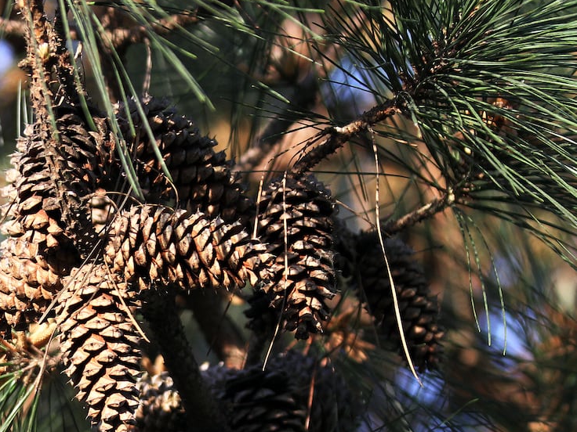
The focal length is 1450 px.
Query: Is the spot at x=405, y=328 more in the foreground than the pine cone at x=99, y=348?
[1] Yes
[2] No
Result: 2
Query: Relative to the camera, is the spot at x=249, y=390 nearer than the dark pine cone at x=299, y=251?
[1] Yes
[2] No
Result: 2
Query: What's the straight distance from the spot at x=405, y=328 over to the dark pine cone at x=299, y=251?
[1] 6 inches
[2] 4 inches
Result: 1
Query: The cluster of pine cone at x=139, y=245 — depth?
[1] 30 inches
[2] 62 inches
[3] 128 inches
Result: 1
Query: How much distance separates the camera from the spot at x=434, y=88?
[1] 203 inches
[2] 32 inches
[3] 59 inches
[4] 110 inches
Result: 2
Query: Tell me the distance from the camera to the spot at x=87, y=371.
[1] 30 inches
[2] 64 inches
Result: 1
